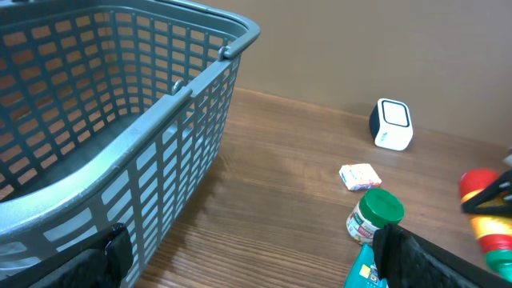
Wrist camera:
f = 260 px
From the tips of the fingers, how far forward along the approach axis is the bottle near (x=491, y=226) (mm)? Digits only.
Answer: 191
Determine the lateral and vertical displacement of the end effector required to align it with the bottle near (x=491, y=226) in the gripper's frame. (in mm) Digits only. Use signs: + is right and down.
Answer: [315, 178]
